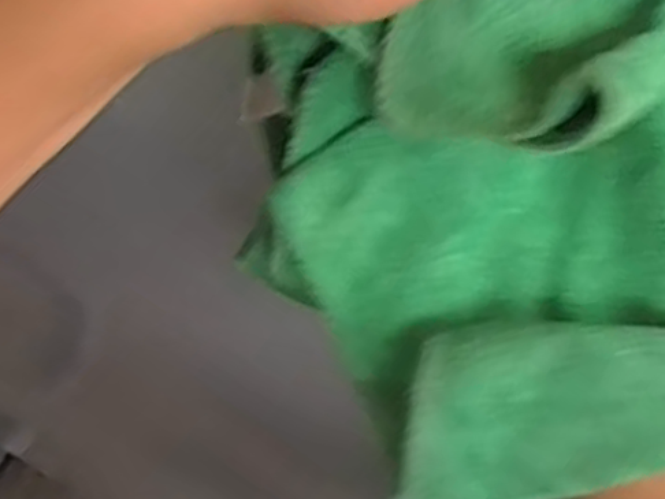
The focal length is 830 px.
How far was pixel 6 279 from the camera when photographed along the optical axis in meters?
0.813

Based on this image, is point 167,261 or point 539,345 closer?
point 539,345

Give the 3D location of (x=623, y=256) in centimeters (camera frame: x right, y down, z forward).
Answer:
(8.3, 0.2, 22.8)

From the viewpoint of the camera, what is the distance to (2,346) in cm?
86.2

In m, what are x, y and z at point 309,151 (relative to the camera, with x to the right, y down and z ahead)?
(-0.006, -0.030, 0.256)

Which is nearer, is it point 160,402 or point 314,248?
point 314,248

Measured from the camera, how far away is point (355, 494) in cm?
104.0

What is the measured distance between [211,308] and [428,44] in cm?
71.5

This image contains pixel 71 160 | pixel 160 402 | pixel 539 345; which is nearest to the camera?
pixel 539 345

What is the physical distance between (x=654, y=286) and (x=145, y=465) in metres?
0.847

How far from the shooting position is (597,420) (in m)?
0.214

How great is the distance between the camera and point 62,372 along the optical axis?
904 mm

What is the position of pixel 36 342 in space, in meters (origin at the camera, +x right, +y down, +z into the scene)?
(-0.271, 0.087, 0.875)

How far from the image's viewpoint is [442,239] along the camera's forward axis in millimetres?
237

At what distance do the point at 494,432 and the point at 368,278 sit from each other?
0.059m

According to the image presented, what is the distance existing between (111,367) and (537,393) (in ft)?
2.485

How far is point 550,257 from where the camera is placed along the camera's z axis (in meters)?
0.234

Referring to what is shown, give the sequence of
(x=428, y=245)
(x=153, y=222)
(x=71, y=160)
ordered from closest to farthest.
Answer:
(x=428, y=245) → (x=71, y=160) → (x=153, y=222)

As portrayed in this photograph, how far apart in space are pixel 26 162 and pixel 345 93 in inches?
3.40

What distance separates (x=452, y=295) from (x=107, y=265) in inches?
25.39

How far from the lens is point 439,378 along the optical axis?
22.2 centimetres

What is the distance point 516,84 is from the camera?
0.215m
